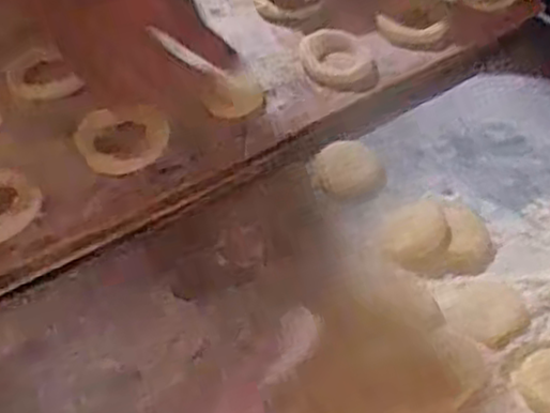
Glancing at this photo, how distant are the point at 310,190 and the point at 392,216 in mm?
63

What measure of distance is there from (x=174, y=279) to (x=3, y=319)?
11.1cm

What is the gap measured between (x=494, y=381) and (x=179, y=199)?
257mm

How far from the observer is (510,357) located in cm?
48.2

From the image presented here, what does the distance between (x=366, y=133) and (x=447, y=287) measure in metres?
0.16

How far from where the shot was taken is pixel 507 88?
0.67 metres

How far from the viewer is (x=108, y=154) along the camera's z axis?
1.950ft

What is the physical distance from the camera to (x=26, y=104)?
2.057 feet

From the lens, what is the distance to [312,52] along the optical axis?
2.178 ft

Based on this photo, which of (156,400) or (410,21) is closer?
(156,400)

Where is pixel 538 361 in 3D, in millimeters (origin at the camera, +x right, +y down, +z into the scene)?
(160, 94, 478)

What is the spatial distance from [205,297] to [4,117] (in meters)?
0.21

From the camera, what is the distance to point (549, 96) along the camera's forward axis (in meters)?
0.66

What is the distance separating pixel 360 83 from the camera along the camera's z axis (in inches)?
25.83

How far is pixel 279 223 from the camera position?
1.898ft

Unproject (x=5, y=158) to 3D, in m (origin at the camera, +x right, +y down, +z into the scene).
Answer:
(-0.189, -0.034, 0.594)

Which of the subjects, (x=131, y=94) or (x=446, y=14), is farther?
(x=446, y=14)

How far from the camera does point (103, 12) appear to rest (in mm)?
618

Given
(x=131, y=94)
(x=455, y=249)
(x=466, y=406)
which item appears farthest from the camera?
(x=131, y=94)

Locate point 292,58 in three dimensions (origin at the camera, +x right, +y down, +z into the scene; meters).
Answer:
(0.015, -0.121, 0.662)

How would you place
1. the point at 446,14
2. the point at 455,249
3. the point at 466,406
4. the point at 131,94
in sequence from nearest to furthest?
1. the point at 466,406
2. the point at 455,249
3. the point at 131,94
4. the point at 446,14

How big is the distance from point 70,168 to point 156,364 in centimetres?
16.2

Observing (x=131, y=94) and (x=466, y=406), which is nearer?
(x=466, y=406)
